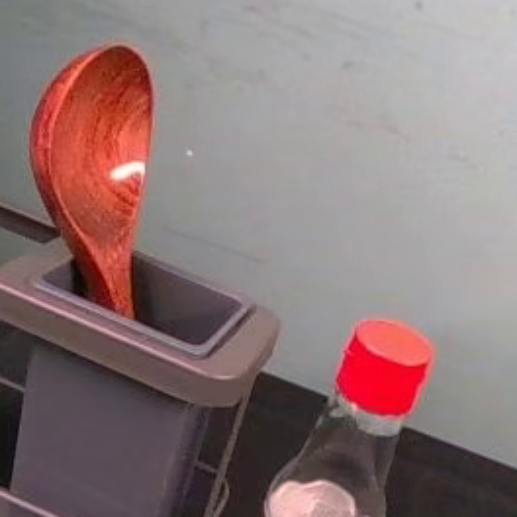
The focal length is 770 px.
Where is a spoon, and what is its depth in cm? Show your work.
Pixel: (96, 112)
Edges: (78, 264), (99, 48)
Size in the image = √((99 - 78)² + (264 - 48)²) = 217 px
Actual size ≈ 7.1 cm
Depth = focal length × actual size / size in the image = 770 × 7.1 / 217 = 25.2 cm
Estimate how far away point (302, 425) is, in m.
0.518
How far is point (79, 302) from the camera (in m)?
0.242
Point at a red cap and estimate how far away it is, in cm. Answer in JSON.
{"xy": [386, 359], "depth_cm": 25.6}
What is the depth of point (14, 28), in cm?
81.6
